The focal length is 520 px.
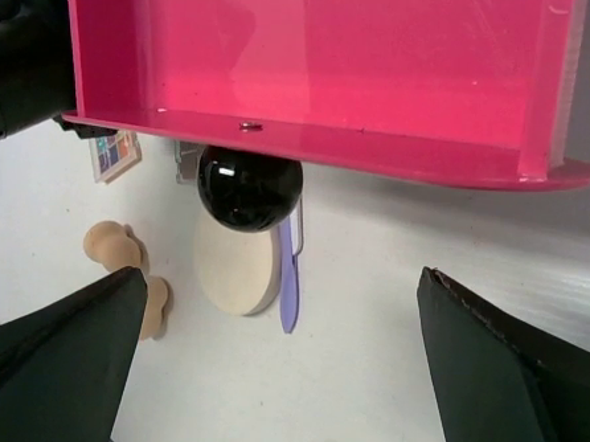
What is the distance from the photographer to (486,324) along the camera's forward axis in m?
0.102

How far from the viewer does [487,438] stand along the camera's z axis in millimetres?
97

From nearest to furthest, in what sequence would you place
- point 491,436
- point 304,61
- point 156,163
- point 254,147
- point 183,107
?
point 491,436, point 254,147, point 304,61, point 183,107, point 156,163

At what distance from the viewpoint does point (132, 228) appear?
18.44 inches

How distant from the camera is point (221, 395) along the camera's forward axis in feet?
1.264

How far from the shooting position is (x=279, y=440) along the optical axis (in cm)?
34.3

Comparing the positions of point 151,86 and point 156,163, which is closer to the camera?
point 151,86

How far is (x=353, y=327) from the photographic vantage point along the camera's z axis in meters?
0.296

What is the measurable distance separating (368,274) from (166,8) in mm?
169

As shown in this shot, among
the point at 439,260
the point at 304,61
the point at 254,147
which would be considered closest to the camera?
the point at 254,147

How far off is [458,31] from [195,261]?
301 millimetres

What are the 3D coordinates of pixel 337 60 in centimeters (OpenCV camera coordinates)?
(1.2, -4.4, 14.1)

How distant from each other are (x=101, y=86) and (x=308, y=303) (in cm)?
17.9

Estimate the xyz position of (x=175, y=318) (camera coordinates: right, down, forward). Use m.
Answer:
(-0.098, 0.080, 0.425)

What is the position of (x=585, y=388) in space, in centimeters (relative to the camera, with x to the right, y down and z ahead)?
(4.0, 2.3, 6.9)

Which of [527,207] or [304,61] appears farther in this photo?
[527,207]

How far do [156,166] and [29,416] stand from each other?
0.364 metres

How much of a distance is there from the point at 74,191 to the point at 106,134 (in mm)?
228

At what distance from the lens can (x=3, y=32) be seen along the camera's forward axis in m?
0.274

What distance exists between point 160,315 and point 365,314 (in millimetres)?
205

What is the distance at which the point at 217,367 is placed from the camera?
388mm

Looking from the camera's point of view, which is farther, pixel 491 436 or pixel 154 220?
pixel 154 220

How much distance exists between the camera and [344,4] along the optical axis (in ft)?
0.452
